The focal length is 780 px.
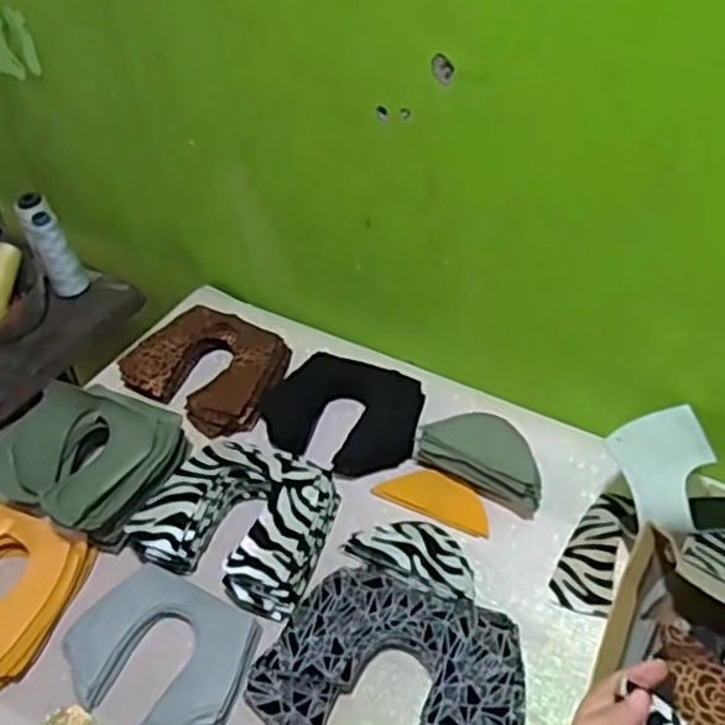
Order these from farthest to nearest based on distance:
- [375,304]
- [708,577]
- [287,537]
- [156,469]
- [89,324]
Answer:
1. [89,324]
2. [375,304]
3. [156,469]
4. [287,537]
5. [708,577]

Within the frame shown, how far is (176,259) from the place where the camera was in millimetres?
1002

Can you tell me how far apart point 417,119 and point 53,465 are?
0.462 metres

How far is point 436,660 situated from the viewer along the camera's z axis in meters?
0.584

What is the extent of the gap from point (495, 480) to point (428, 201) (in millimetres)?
255

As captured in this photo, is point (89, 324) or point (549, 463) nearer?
point (549, 463)

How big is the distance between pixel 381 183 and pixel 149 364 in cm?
32.8

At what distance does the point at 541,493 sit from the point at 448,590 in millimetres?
132

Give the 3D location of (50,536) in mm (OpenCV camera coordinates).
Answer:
(-289, 161, 719)

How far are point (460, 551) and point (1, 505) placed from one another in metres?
0.438

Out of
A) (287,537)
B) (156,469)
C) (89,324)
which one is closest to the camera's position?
(287,537)

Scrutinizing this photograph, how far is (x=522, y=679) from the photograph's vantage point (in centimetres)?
56.8

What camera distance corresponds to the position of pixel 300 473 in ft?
2.317

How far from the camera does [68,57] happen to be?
87.1cm

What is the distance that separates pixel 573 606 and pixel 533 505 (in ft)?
0.313

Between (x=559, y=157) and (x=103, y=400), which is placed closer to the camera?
(x=559, y=157)

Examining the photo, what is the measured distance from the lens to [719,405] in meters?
0.649

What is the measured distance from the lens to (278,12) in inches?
26.01

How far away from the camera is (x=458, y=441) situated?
71.7 cm

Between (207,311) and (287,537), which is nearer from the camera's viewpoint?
(287,537)

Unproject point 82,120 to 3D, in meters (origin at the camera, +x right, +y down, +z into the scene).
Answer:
(-0.346, -0.299, 0.960)

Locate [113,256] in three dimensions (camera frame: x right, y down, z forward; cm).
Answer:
(-35.6, -15.1, 110.8)

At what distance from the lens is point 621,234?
2.011ft
